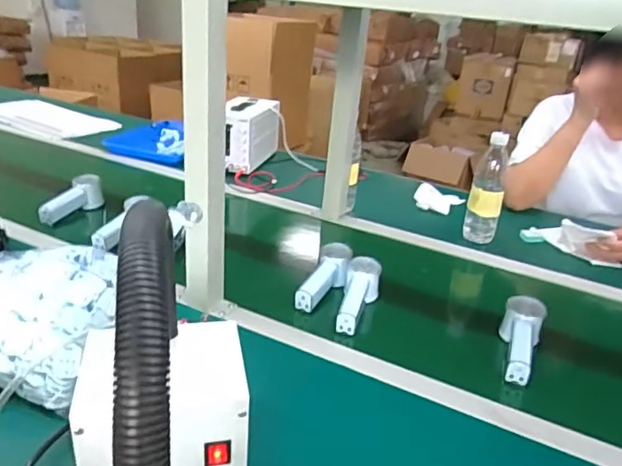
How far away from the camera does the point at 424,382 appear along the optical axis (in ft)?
2.344

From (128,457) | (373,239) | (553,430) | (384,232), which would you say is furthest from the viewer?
(373,239)

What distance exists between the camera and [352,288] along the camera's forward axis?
0.844 metres

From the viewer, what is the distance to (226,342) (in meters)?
0.574

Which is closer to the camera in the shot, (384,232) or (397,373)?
(397,373)

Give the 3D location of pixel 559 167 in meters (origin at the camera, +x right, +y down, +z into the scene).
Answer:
(0.605, -0.160, 1.307)

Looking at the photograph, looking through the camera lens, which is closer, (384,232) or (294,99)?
(384,232)

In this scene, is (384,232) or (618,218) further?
(618,218)

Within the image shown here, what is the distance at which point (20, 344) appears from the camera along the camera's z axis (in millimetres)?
614

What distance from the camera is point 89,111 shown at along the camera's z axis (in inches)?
76.43

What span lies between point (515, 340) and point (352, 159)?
0.563 meters

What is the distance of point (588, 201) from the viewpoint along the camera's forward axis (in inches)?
54.19

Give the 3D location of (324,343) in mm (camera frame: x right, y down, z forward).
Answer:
(19, 160, 775)

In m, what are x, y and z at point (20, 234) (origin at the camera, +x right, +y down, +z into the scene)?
(-0.522, 0.002, 0.963)

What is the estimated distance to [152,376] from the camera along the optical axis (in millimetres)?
266

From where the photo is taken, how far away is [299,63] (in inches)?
100.42

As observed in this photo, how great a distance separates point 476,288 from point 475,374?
0.625 feet

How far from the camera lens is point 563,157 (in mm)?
1294

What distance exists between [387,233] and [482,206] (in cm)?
20.7

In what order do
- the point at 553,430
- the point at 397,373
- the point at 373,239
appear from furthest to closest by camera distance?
the point at 373,239 → the point at 397,373 → the point at 553,430

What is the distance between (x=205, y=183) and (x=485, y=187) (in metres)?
0.639

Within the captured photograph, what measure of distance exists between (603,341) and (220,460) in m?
1.267

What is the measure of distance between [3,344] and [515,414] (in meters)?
0.620
